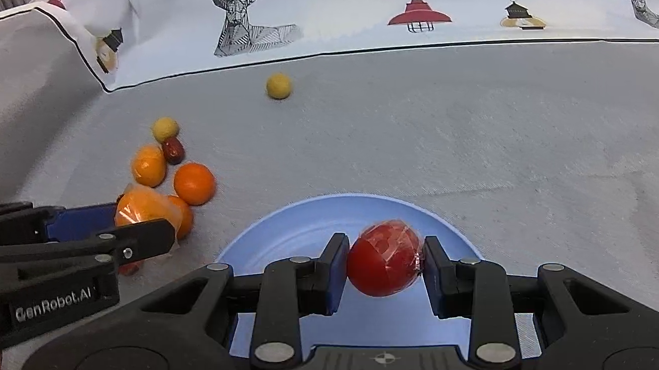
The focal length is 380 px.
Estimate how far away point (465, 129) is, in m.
0.336
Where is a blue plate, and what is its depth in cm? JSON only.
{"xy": [299, 230], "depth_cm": 26.4}
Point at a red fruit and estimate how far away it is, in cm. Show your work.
Location: (385, 257)
Endpoints: (381, 223), (386, 296)
Size in the image = √((386 - 381)² + (296 - 223)²) = 73 px
Real size ≈ 2.7 cm
Depth = focal length × real size / size in the image = 380 × 2.7 / 73 = 14.1 cm
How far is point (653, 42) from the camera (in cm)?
42.0
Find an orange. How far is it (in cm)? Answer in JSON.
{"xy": [195, 184], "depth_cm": 28.6}
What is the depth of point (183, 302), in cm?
7.5
